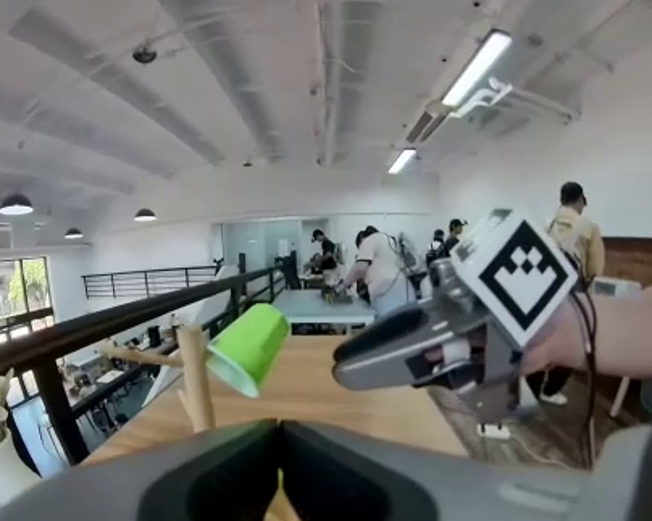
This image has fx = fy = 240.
**Measure the straight-line distance from the spot at (259, 225) to the spot at (217, 162). Measure in centimeters. A rough figure will do.**
189

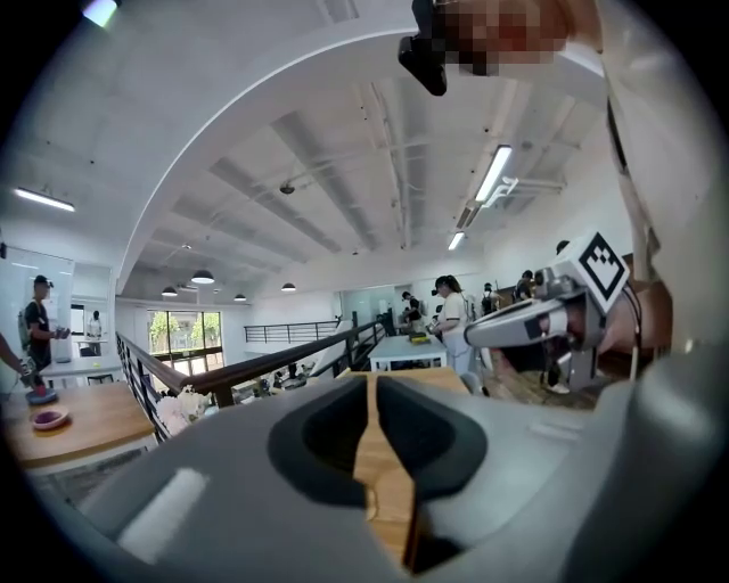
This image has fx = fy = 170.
**Measure the straight-line distance from the spot at (517, 241) to the spot at (229, 342). Measure in centimeters. A rough figure will do.**
1093

